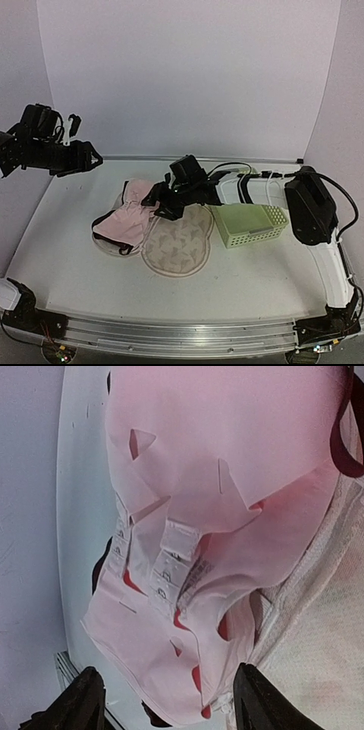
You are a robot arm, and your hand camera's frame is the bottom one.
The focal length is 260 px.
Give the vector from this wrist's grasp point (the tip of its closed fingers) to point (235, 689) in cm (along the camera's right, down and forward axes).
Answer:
(2.6, 0.4, -0.2)

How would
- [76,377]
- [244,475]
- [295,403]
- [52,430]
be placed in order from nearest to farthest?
[295,403], [244,475], [76,377], [52,430]

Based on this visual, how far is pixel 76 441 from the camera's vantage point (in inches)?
14.40

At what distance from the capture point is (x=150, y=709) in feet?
0.624

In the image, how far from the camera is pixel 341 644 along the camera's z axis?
0.122 metres

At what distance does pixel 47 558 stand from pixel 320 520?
1.701ft

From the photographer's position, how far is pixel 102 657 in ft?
1.247

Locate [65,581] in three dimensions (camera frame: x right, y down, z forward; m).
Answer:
(-0.226, 0.066, 0.471)

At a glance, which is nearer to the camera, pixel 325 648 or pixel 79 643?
pixel 325 648

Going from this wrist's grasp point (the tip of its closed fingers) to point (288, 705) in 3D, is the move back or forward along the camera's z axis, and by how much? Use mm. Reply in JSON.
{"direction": "back", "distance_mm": 29}

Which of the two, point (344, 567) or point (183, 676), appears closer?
point (344, 567)

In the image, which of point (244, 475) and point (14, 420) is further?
point (14, 420)

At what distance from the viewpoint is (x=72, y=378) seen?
374mm

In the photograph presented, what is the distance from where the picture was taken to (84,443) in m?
0.341

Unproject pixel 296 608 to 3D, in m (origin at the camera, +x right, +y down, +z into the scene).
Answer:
(0.068, 0.036, 0.143)

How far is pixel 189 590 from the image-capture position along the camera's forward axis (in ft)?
0.387

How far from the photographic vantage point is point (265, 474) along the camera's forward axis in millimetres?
94

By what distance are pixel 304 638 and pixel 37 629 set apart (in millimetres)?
547

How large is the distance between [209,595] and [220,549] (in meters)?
0.020

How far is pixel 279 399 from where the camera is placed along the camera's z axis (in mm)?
83

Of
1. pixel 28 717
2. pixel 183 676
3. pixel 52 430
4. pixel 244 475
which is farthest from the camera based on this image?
pixel 28 717

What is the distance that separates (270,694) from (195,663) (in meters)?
0.078

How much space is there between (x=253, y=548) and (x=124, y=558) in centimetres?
8.3

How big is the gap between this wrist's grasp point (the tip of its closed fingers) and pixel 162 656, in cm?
8.5

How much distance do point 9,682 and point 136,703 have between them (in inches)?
15.23

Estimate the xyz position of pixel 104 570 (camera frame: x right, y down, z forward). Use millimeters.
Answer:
(-56, 17, 184)

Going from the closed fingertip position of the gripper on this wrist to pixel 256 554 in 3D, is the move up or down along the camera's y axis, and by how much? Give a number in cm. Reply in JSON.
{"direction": "up", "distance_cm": 4.9}
